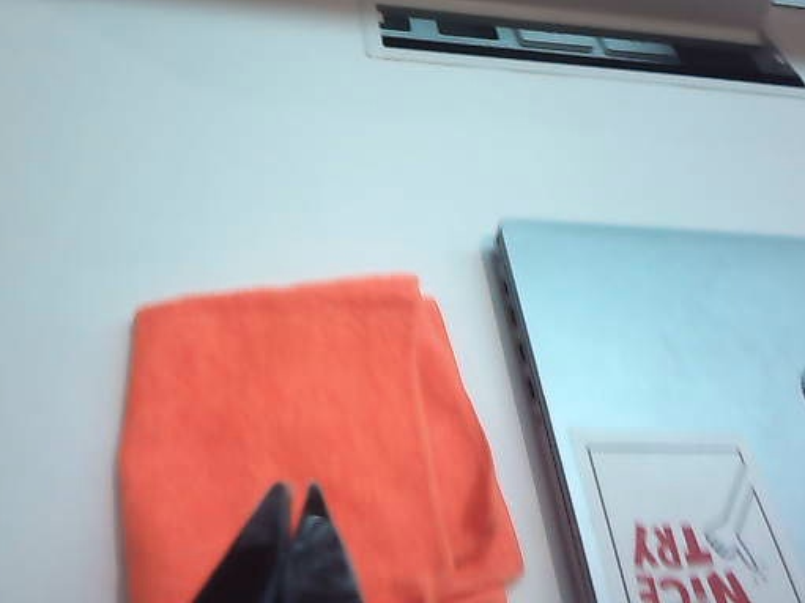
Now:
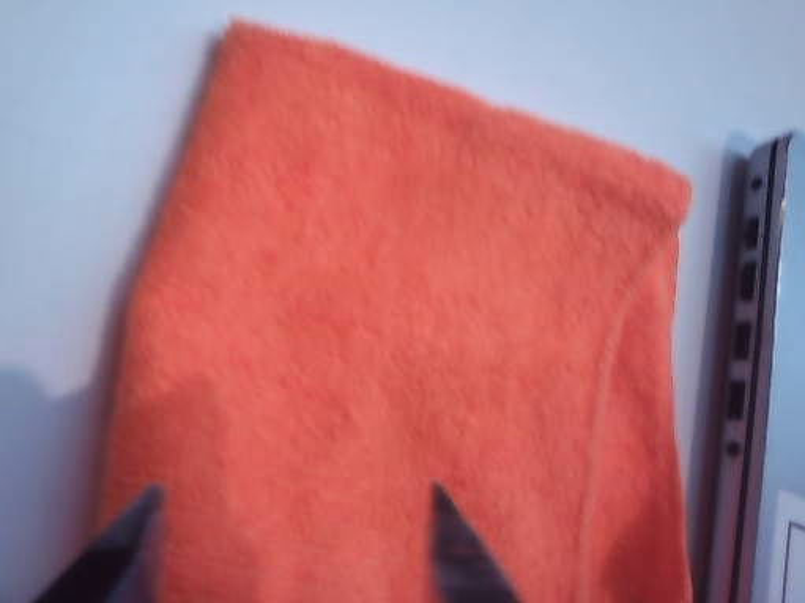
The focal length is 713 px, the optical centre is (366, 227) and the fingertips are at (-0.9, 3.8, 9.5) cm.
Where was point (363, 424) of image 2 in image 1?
[264, 479]
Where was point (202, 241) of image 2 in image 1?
[145, 418]
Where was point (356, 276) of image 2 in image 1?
[237, 404]
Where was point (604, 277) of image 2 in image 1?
[390, 348]
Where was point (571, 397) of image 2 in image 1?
[398, 424]
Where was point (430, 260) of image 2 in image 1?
[279, 380]
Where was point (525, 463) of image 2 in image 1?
[377, 472]
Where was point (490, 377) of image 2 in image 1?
[338, 429]
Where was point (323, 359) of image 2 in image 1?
[230, 453]
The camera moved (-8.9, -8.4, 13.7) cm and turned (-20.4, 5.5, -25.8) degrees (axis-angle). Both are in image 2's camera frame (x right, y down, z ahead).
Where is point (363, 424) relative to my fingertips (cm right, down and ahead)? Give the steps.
Same point in image 1: (264, 479)
Lens distortion: small
Without the rotation = (264, 479) rotated by (20.4, -5.5, 25.8) degrees = (158, 144)
Disparity in y = 144 − 424 = -280 px
Pixels from centre = 144 − 227 = -83 px
Depth = (focal length × move down − pixels from centre × move ahead) ÷ disparity = (713 × (-8.4) − (-83) × 13.7) ÷ (-280) = (-5989.2 − (-1137.1)) ÷ (-280) = -4852.1 ÷ (-280) = 17.3 cm
Right of the camera = (x − centre x) × depth ÷ focal length = (363 − 366) × 17.3 ÷ 713 = -0.1 cm
Down from the camera = (y − centre y) × depth ÷ focal length = (424 − 227) × 17.3 ÷ 713 = 4.8 cm
Offset = (right, down, depth) − fingertips = (-0.1, 4.8, 17.3) − (-0.9, 3.8, 9.5) = (0.8, 1.0, 7.8) cm
Between the fingers? no
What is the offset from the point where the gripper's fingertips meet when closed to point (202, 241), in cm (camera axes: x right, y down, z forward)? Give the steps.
Same point in image 1: (145, 418)
Lens distortion: small
Without the rotation = (145, 418) rotated by (20.4, -5.5, 25.8) degrees = (64, 36)
Disparity in y = 36 − 241 = -205 px
Pixels from centre = 36 − 227 = -191 px
Depth = (focal length × move down − pixels from centre × move ahead) ÷ disparity = (713 × (-8.4) − (-191) × 13.7) ÷ (-205) = (-5989.2 − (-2616.7)) ÷ (-205) = -3372.5 ÷ (-205) = 16.5 cm
Right of the camera = (x − centre x) × depth ÷ focal length = (202 − 366) × 16.5 ÷ 713 = -3.8 cm
Down from the camera = (y − centre y) × depth ÷ focal length = (241 − 227) × 16.5 ÷ 713 = 0.3 cm
Offset = (right, down, depth) − fingertips = (-3.8, 0.3, 16.5) − (-0.9, 3.8, 9.5) = (-2.9, -3.5, 7.0) cm
Between the fingers? no
